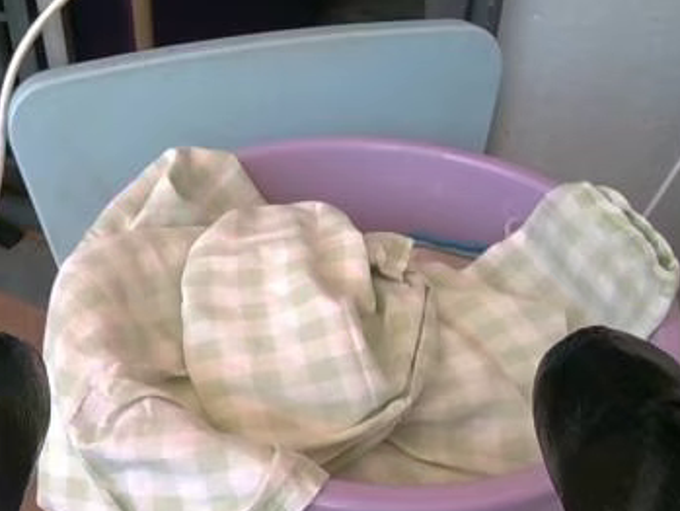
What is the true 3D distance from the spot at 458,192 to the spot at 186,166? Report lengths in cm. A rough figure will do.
19 cm
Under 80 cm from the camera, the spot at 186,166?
Yes
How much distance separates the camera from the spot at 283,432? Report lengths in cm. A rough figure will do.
38 cm
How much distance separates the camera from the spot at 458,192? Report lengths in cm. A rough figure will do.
57 cm
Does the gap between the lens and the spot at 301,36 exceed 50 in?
No
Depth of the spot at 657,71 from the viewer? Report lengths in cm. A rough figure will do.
93 cm
